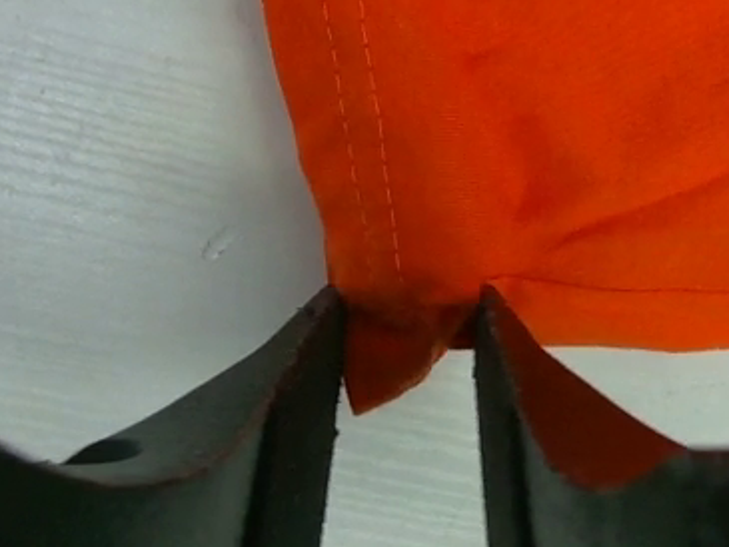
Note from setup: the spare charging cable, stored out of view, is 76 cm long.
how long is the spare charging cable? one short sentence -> The spare charging cable is 76 cm long.
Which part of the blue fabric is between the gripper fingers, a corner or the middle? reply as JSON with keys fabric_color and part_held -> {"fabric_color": "orange-red", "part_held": "corner"}
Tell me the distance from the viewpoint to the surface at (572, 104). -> 142 millimeters.
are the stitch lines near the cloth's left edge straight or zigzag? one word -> Straight
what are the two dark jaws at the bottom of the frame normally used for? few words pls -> gripping and holding objects
